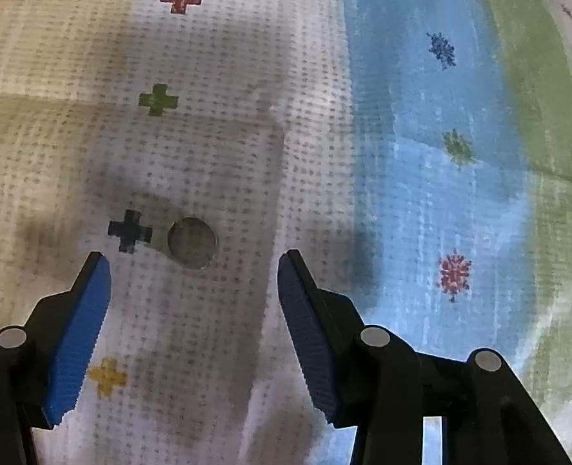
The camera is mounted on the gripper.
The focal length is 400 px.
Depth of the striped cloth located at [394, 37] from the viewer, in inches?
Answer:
Roughly 7.3 in from the viewpoint.
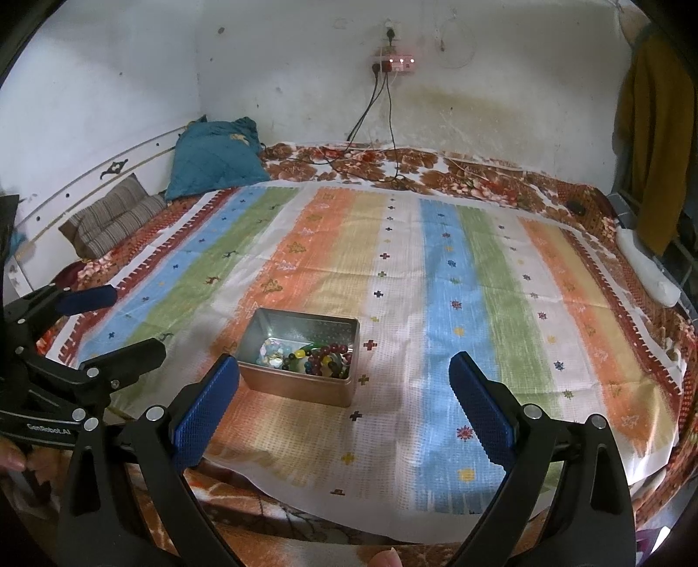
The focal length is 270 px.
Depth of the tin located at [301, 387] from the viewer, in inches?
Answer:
Roughly 11.5 in from the viewpoint.
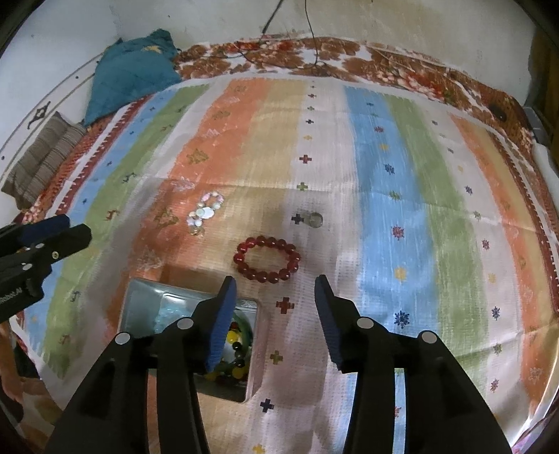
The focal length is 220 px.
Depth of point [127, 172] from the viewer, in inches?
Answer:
Roughly 14.3 in from the viewpoint.
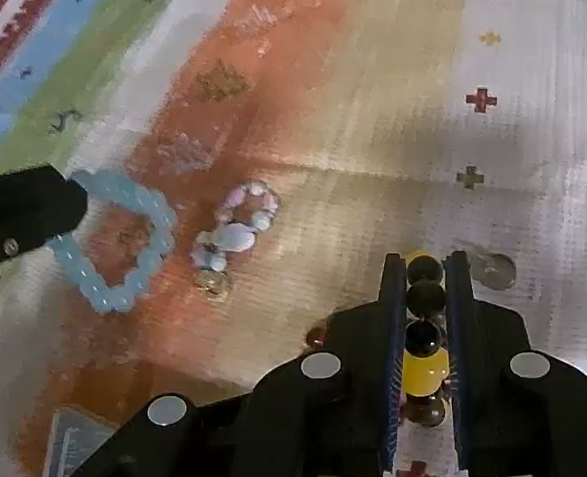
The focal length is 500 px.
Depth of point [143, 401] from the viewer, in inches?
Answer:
Roughly 10.6 in from the viewpoint.
